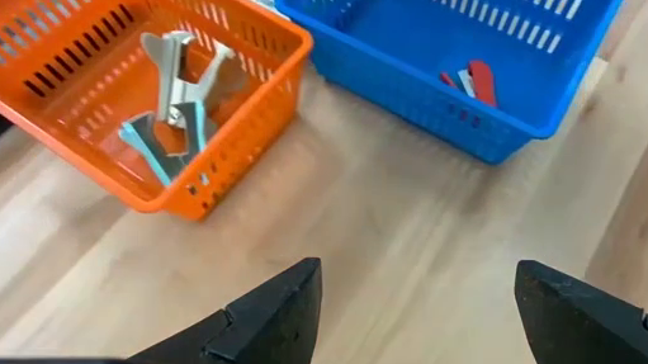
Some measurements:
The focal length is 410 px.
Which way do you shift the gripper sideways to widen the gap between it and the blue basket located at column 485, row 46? left
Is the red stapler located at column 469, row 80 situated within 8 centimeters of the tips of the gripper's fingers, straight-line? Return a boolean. false
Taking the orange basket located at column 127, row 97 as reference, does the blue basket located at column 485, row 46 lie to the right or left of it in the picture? right
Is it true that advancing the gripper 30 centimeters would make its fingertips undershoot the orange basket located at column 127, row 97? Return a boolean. false
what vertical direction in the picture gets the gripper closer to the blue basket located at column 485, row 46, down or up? up
